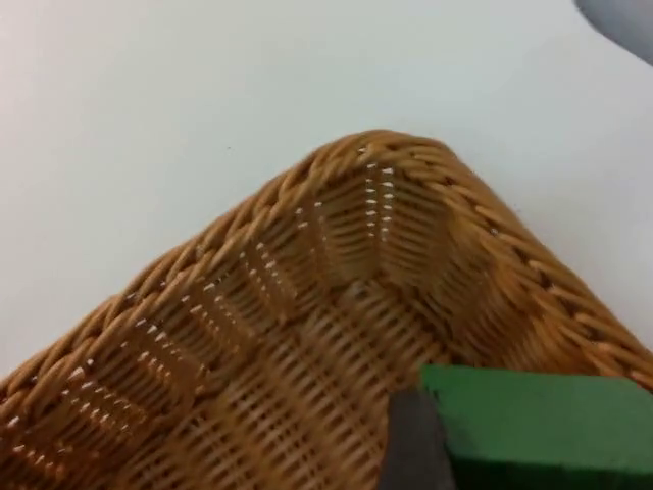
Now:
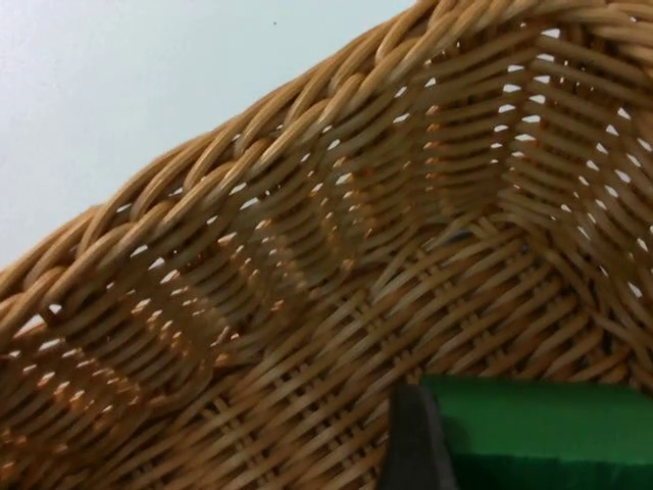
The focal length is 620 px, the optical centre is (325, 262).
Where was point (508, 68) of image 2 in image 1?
[367, 190]
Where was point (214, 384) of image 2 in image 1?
[195, 406]
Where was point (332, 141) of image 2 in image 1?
[257, 244]
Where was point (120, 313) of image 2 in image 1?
[131, 362]
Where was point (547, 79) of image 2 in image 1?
[391, 196]
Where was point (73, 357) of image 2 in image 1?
[102, 392]
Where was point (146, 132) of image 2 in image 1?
[140, 230]
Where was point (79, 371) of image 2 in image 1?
[105, 401]
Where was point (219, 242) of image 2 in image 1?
[191, 312]
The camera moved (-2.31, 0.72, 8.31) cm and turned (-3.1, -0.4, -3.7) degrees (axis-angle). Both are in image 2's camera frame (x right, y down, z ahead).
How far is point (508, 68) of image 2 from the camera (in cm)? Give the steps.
Match in image 1: (367, 190)
Lens distortion: small
Without the rotation = (367, 190) rotated by (3.1, 0.4, 3.7) degrees = (377, 159)
Disparity in x = 377 − 508 = -131 px
Pixels from centre = 377 − 325 = 52 px
Depth = (focal length × move right − pixels from centre × move ahead) / disparity = (620 × (-2.31) − 52 × 8.31) / (-131) = (-1432.2 − 432.12) / (-131) = -1864.32 / (-131) = 14.2 cm
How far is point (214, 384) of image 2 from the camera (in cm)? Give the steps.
Match in image 1: (195, 406)
Lens distortion: small
Without the rotation = (195, 406) rotated by (3.1, 0.4, 3.7) degrees = (193, 362)
Disparity in y = 362 − 384 = -22 px
Pixels from centre = 362 − 262 = 100 px
Depth = (focal length × move down − pixels from centre × move ahead) / disparity = (620 × 0.72 − 100 × 8.31) / (-22) = (446.4 − 831) / (-22) = -384.6 / (-22) = 17.5 cm
